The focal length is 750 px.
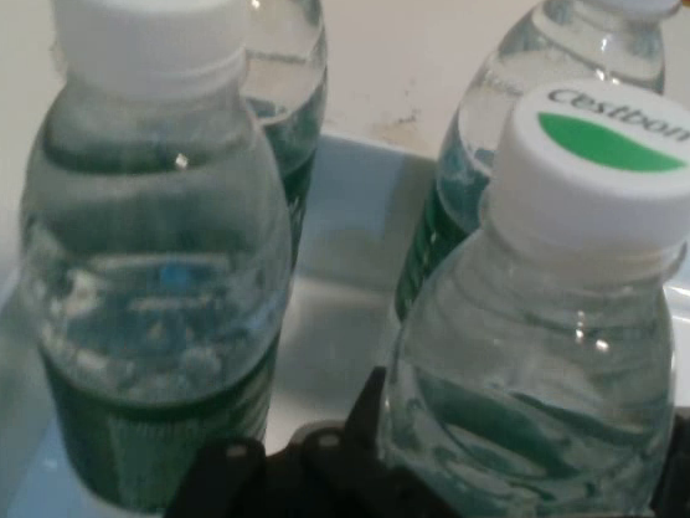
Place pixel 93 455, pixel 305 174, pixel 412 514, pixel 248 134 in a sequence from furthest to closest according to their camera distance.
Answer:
pixel 305 174 → pixel 93 455 → pixel 248 134 → pixel 412 514

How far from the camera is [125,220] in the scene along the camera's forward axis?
0.14 metres

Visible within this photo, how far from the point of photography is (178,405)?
172mm

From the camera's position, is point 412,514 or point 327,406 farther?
point 327,406

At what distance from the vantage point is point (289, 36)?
208mm

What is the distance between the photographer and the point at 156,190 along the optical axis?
0.457 ft

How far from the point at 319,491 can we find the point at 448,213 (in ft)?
0.43

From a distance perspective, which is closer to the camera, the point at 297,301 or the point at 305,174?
the point at 305,174

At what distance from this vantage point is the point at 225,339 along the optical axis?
0.539ft

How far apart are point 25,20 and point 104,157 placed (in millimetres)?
343

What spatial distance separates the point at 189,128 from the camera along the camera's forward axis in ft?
0.44

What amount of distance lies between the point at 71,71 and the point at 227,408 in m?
0.09

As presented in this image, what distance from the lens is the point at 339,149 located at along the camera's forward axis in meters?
0.28

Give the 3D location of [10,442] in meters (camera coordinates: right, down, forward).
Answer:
(-0.102, 0.056, 0.230)

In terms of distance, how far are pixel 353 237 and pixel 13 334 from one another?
14.5 cm

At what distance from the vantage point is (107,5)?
4.44 inches

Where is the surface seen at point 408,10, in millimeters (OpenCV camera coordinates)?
(44, -170, 519)

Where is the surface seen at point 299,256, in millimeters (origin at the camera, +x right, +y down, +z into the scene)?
(-20, -1, 326)

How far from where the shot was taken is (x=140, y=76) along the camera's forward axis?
120 mm

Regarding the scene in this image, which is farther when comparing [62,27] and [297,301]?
[297,301]

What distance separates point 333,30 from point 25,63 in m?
0.19

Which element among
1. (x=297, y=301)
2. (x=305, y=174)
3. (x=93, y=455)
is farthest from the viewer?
(x=297, y=301)
